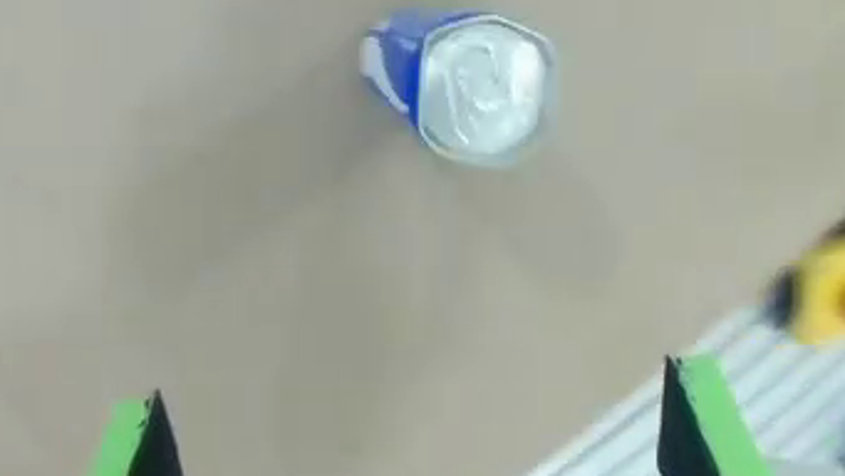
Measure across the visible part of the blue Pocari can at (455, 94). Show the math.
Real size: about 4.9 cm
Endpoints: (454, 159), (458, 12)
Apparent size = sqrt((458 - 454)^2 + (159 - 12)^2) = 147 px
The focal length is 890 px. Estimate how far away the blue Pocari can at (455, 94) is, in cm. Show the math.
Distance = focal length * real size / apparent size = 890 * 4.9 / 147 = 29.7 cm
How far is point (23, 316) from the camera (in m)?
0.412
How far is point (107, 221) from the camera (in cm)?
41.2
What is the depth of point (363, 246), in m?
0.436
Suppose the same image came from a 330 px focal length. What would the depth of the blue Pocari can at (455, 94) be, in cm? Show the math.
Distance = focal length * real size / apparent size = 330 * 4.9 / 147 = 11.0 cm
